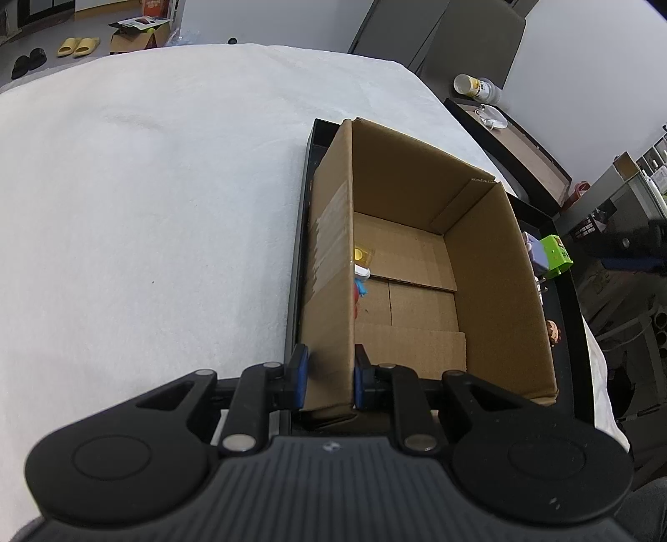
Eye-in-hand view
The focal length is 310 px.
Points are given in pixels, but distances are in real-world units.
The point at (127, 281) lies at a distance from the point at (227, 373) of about 4.1 in.
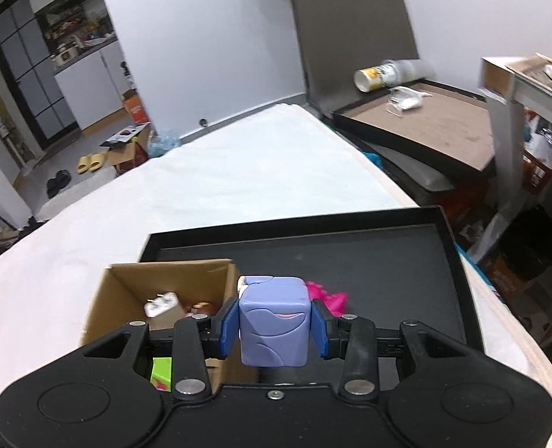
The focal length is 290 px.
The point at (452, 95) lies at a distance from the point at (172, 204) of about 31.7 in.
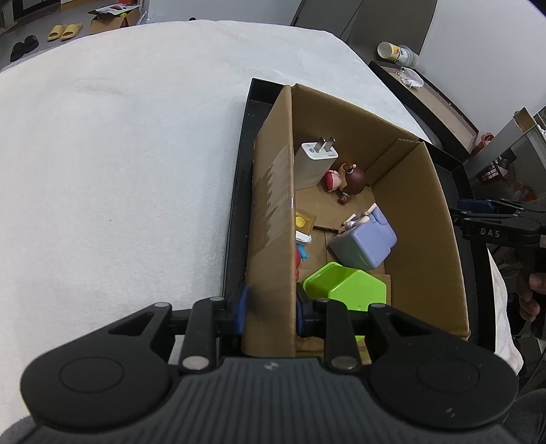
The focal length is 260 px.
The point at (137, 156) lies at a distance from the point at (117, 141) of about 1.4 in.
